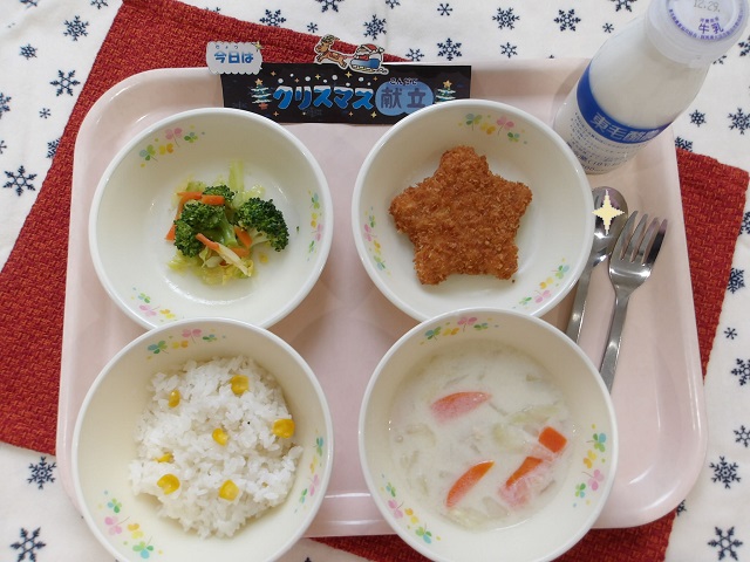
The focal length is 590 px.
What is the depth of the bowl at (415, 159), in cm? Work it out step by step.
Edge pixels: (351, 207), (594, 207)
True size ~ 15.0 cm
Apparent size = 594 - 351 = 243 px
Depth = focal length * true size / apparent size = 590 * 15.0 / 243 = 36.4 cm
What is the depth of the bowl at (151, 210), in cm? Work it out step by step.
Edge pixels: (88, 218), (333, 218)
True size ~ 15.2 cm
Apparent size = 333 - 88 = 245 px
Depth = focal length * true size / apparent size = 590 * 15.2 / 245 = 36.6 cm
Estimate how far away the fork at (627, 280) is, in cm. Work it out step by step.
Edge pixels: (665, 219), (607, 388)
True size ~ 11.1 cm
Apparent size = sqrt((665 - 607)**2 + (388 - 219)**2) = 179 px
Depth = focal length * true size / apparent size = 590 * 11.1 / 179 = 36.6 cm
